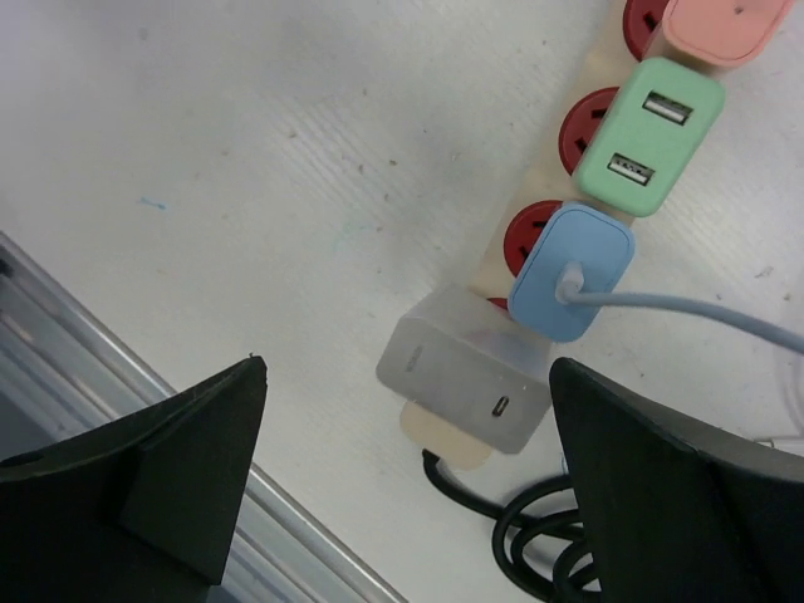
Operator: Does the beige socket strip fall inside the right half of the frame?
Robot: yes
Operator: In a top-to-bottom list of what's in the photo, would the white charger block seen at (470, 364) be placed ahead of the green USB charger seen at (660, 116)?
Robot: no
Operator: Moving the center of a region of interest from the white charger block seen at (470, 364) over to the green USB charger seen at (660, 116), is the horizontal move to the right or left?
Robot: right
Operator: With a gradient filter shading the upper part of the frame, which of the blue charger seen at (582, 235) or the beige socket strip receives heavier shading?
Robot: the beige socket strip
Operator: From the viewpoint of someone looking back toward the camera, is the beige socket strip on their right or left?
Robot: left
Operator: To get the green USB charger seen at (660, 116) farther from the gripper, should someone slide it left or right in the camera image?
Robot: right
